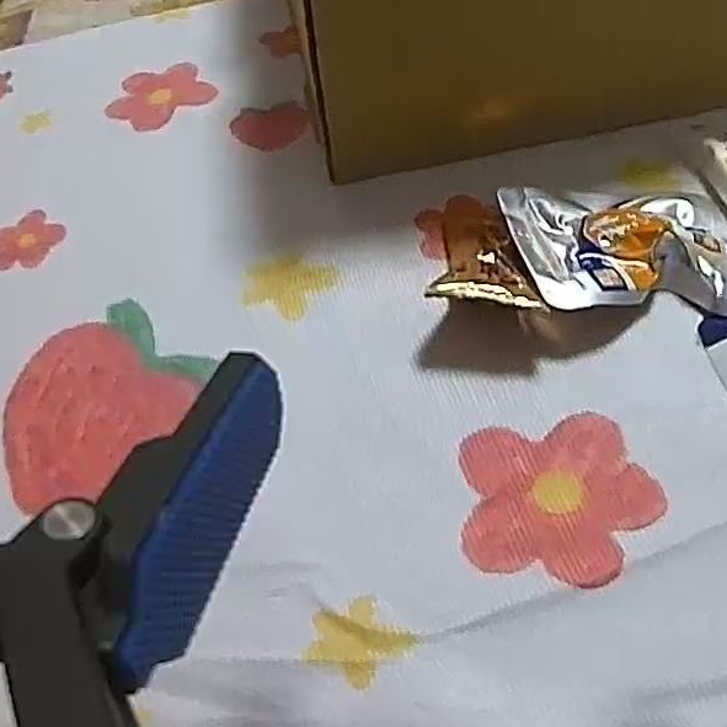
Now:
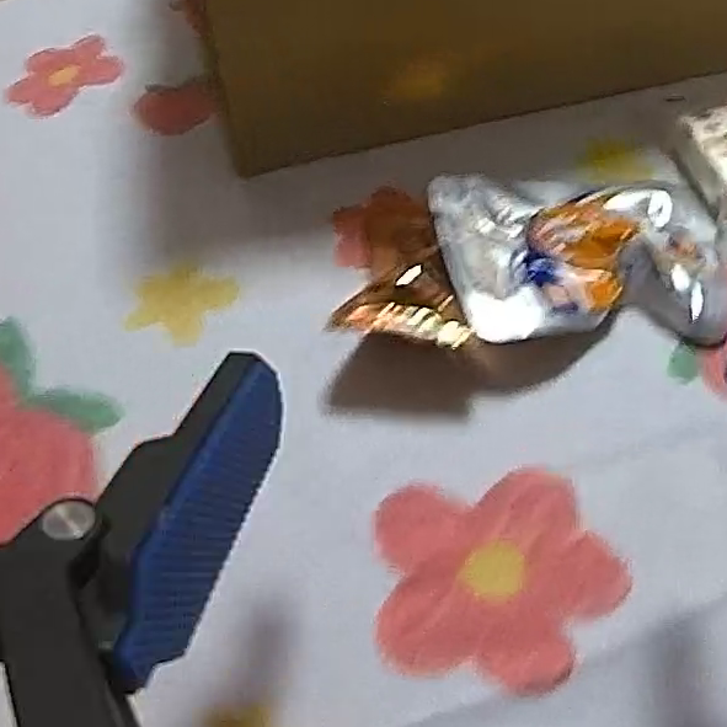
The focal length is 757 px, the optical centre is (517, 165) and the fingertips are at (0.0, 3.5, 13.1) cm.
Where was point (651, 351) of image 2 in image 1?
[682, 323]
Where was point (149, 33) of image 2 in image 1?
[239, 63]
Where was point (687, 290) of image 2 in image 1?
[710, 276]
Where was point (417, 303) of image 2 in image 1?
[492, 283]
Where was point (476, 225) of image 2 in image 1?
[536, 225]
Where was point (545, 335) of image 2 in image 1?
[600, 306]
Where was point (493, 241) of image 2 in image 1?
[551, 238]
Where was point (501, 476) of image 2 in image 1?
[561, 420]
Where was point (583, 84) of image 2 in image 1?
[623, 113]
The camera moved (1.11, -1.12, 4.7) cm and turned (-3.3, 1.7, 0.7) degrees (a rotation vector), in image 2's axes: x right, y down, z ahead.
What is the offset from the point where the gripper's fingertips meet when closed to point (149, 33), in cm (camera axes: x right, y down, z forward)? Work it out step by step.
In image 1: (239, 63)
Lens distortion: too large to triangulate
Depth: about 29.7 cm
Right of the camera: about -15.9 cm
Down from the camera: about -5.7 cm
From the fingertips = (right, down, depth) - fingertips = (-15.9, -5.7, 29.7) - (0.0, 3.5, 13.1) = (-15.9, -9.2, 16.6) cm
Is that point where the fingertips would close? no
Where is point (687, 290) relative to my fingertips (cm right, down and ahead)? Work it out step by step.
In image 1: (710, 276)
Lens distortion: small
Corrected for the turn = (710, 276) rotated by (3.3, -1.7, -0.7) degrees = (686, 229)
Shift in y = 229 - 290 = -61 px
Pixels from centre = 229 - 165 = 64 px
Depth = (focal length * move down - pixels from centre * move ahead) / shift = (757 * (-1.12) - 64 * 4.7) / (-61) = (-847.84 - 300.8) / (-61) = -1148.64 / (-61) = 18.8 cm
Right of the camera: about 4.4 cm
Down from the camera: about 3.2 cm
From the fingertips = (right, down, depth) - fingertips = (4.4, 3.2, 18.8) - (0.0, 3.5, 13.1) = (4.4, -0.3, 5.7) cm
Is that point where the fingertips would close? no
